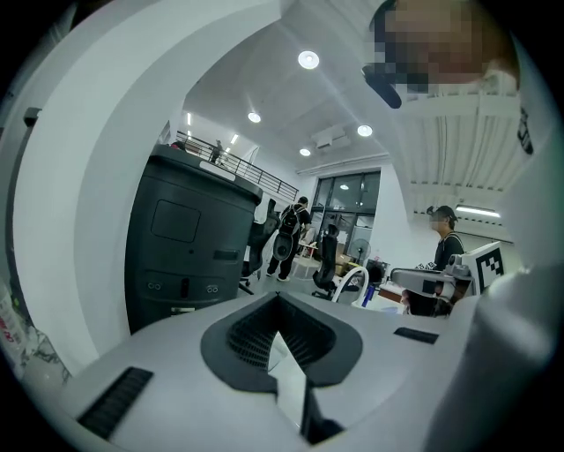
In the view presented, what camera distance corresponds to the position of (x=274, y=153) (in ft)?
20.39

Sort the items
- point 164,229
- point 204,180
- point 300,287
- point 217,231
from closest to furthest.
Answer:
1. point 164,229
2. point 204,180
3. point 217,231
4. point 300,287

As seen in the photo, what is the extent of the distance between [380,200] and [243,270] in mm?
4956

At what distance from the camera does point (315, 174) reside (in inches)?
253.31

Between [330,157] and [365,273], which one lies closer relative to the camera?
[365,273]

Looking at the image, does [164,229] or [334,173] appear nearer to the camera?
[164,229]

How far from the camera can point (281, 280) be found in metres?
2.33

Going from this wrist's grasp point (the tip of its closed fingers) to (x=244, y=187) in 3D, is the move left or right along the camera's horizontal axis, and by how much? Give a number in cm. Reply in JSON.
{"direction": "left", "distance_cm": 14.1}

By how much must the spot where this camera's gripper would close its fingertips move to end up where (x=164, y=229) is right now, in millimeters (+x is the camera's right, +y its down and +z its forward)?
(-393, -44, 250)

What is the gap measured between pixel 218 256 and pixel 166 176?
13.75 inches

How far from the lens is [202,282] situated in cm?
46.5

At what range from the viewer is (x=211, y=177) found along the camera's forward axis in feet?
1.42

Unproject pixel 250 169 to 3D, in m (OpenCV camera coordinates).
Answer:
(-1.316, -2.513, 5.577)

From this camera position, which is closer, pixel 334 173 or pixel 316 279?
pixel 316 279

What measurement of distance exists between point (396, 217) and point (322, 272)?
3.82 metres

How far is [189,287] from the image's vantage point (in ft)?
1.42

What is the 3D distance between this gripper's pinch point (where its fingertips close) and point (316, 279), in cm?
172.7

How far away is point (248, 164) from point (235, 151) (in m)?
0.90

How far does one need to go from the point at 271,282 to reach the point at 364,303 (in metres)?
1.52

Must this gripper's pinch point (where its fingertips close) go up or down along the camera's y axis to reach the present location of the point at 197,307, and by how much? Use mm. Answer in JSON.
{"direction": "down", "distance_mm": 288}

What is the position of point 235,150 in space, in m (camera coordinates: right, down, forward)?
(-2.003, -3.415, 5.346)

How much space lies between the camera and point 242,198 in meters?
0.55

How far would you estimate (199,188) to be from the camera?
1.375ft

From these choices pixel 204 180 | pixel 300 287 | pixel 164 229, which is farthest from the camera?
pixel 300 287

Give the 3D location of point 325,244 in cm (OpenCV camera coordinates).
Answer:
(59.9, 24.6, 169.8)

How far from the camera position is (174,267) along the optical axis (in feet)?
1.28

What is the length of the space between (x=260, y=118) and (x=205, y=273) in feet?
19.07
